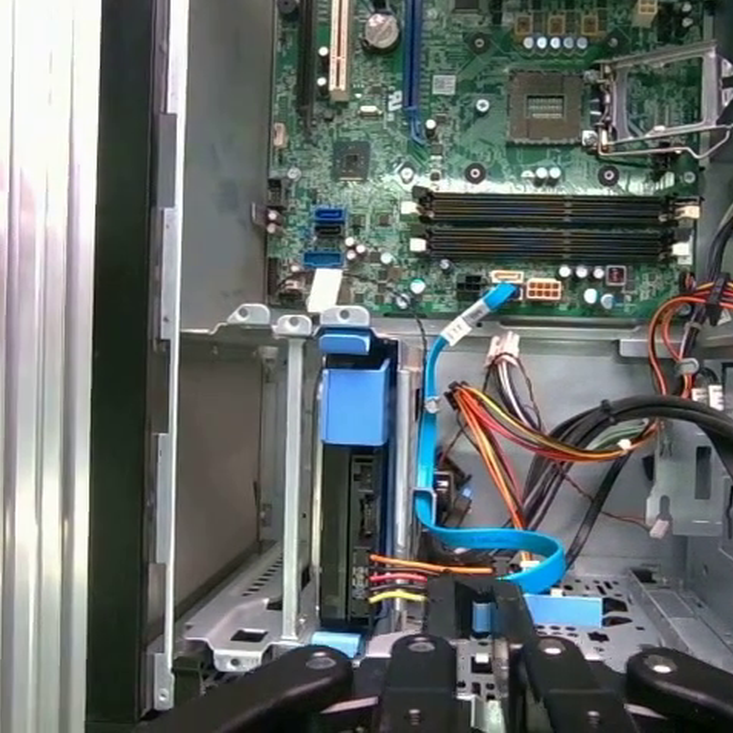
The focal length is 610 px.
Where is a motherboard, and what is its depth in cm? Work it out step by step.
Position in the image: (443, 171)
Edge pixels: (270, 151), (696, 157)
Size in the image = sqrt((696 - 270)^2 + (157 - 151)^2) = 426 px
Physical size: about 24.5 cm
Depth = focal length * physical size / size in the image = 610 * 24.5 / 426 = 35.1 cm
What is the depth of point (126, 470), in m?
0.202
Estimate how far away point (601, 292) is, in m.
0.346
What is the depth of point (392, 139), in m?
0.354
